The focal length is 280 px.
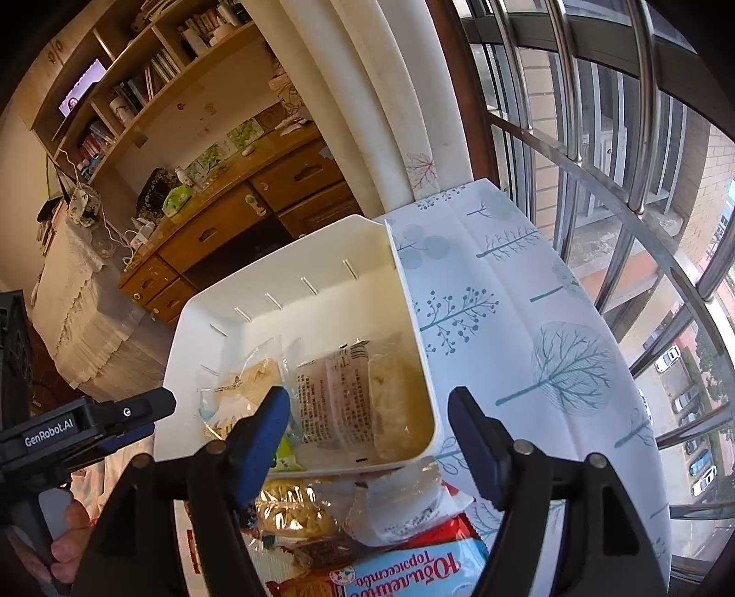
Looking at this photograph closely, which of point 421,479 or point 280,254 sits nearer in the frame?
point 421,479

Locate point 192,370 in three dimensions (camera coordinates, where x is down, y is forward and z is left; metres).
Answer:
(0.074, 0.324, 0.241)

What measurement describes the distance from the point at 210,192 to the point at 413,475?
0.98 m

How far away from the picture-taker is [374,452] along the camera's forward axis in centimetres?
21.7

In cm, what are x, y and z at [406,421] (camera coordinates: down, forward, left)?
(7.0, 17.7, -2.5)

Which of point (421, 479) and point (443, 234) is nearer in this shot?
point (421, 479)

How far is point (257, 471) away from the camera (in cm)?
7.7

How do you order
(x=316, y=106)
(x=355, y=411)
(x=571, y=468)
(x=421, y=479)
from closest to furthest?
(x=571, y=468)
(x=421, y=479)
(x=355, y=411)
(x=316, y=106)

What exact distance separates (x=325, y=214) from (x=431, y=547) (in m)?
0.89

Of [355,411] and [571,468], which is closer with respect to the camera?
[571,468]

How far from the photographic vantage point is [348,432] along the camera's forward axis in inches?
8.56

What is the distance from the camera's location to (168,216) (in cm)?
89.7

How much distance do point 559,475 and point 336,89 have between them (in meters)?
0.36

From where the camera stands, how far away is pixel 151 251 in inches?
31.87

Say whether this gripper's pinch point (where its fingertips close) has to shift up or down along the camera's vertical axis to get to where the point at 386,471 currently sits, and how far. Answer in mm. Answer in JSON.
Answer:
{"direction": "down", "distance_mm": 50}

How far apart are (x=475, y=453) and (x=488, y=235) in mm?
297

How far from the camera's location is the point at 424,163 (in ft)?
1.10

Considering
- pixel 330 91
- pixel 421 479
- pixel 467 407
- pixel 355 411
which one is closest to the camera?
pixel 467 407

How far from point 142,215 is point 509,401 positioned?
4.733 ft

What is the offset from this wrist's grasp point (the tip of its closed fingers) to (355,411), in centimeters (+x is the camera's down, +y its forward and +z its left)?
(4.2, 9.2, 1.2)

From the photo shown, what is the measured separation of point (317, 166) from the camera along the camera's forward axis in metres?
0.72

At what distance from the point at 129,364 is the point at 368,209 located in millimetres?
1573

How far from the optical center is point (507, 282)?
27.3 centimetres

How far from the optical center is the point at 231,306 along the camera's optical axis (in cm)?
36.9

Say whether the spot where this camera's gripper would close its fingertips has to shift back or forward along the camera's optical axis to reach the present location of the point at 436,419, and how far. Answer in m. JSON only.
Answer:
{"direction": "forward", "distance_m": 0.020}

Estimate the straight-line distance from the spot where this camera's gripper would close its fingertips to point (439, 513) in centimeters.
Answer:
10.1

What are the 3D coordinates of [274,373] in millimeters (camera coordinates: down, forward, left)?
(63, 298, 105)
